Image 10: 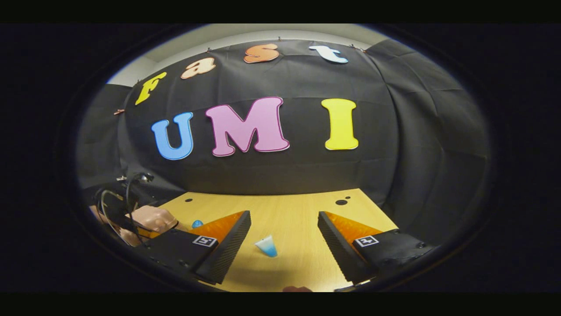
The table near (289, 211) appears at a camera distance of 550 mm.
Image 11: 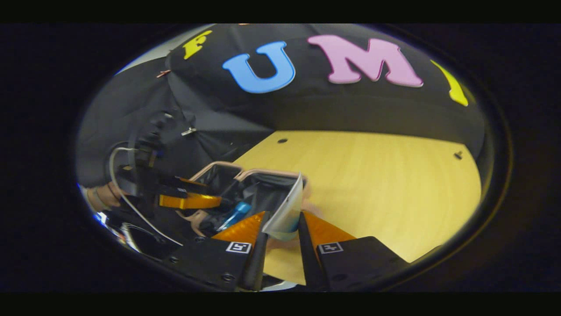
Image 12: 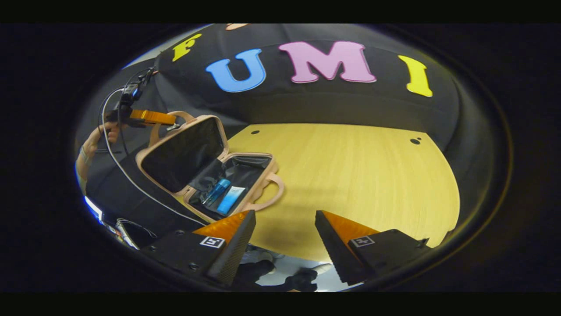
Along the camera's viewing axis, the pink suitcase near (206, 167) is 455 mm out.
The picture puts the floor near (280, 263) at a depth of 998 mm.
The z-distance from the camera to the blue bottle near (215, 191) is 417 mm.
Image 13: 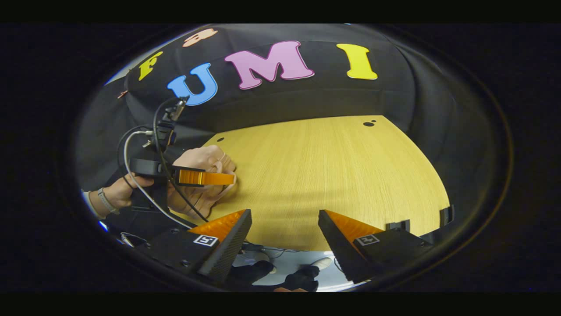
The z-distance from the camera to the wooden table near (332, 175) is 365 mm.
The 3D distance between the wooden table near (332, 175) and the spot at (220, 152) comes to 376 mm.
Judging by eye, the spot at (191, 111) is 644 mm from the camera.
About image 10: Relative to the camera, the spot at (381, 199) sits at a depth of 653 mm.
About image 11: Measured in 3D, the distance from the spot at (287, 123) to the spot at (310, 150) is 260 mm.
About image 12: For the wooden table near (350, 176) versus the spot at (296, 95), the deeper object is the spot at (296, 95).
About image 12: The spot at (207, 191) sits 420 mm from the camera.
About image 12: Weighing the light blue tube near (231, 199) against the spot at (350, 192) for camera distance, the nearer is the spot at (350, 192).
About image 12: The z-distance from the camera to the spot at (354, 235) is 80 mm.
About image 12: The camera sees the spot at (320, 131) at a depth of 631 mm.
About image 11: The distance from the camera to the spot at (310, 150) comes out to 552 mm.
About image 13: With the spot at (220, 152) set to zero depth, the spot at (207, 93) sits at 136 mm.
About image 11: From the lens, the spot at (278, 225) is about 113 mm away.
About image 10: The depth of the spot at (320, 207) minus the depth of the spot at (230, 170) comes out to -111 mm.
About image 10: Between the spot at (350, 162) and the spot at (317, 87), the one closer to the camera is the spot at (317, 87).
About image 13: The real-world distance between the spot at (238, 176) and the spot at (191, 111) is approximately 666 mm.
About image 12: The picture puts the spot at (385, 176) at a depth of 331 mm.
